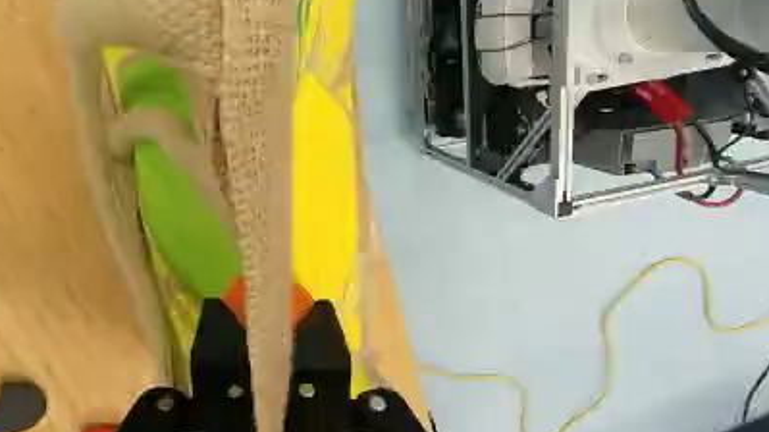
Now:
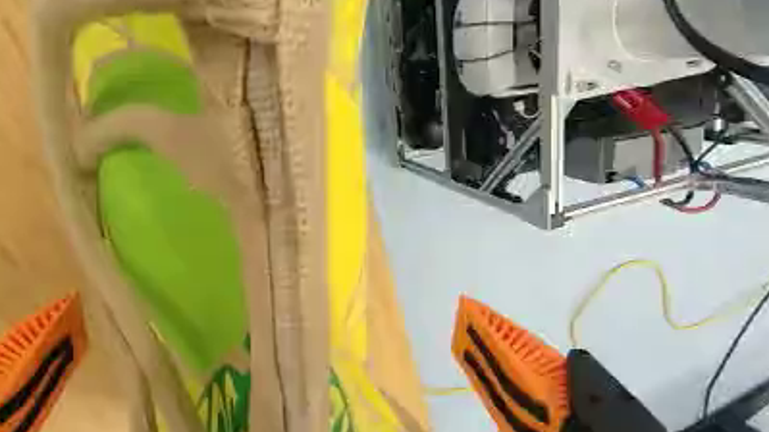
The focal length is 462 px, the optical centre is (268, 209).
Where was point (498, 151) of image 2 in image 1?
[515, 140]
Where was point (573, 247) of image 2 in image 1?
[603, 241]
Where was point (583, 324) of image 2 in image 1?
[614, 320]
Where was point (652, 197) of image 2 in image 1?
[666, 190]
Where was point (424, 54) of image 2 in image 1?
[454, 43]
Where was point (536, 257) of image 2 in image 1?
[563, 249]
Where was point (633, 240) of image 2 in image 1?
[672, 236]
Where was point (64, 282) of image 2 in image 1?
[98, 239]
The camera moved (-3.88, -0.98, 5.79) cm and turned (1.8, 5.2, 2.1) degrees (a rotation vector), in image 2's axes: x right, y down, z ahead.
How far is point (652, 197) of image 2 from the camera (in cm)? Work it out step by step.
Same point in image 1: (666, 190)
Lens distortion: small
Corrected for the turn = (666, 190) rotated by (-1.8, -5.2, -2.1) degrees = (597, 193)
Shift in x = 597 - 652 = -55 px
Pixels from centre = 597 - 268 = 329 px
Depth = (focal length * move right - pixels from centre * move ahead) / shift = (462 * (-3.88) - 329 * 5.79) / (-55) = (-1792.56 - 1904.91) / (-55) = -3697.47 / (-55) = 67.2 cm
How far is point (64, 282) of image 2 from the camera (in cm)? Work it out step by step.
Same point in image 1: (98, 239)
Lens distortion: small
Corrected for the turn = (98, 239) rotated by (-1.8, -5.2, -2.1) degrees = (50, 262)
Shift in y = 262 - 282 = -20 px
Pixels from centre = 262 - 209 = 53 px
Depth = (focal length * move down - pixels from centre * move ahead) / shift = (462 * (-0.98) - 53 * 5.79) / (-20) = (-452.76 - 306.87) / (-20) = -759.63 / (-20) = 38.0 cm
